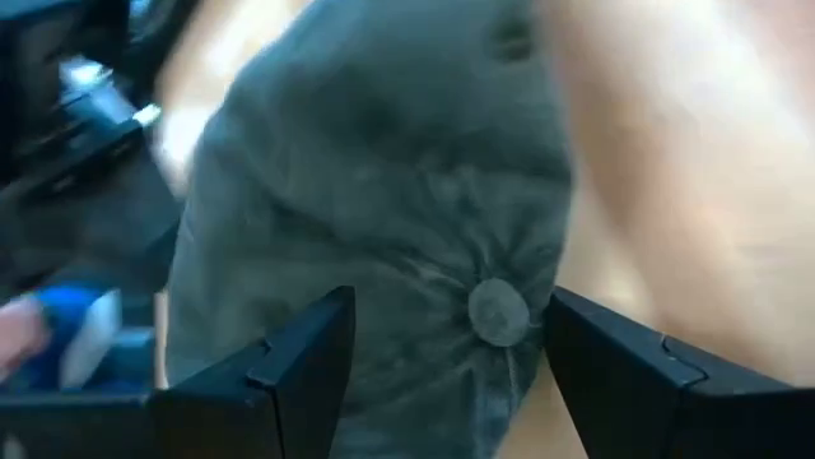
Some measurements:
Estimate the straight-line distance from the gripper tips to the crown button at 497,310.
-> 0.011 meters
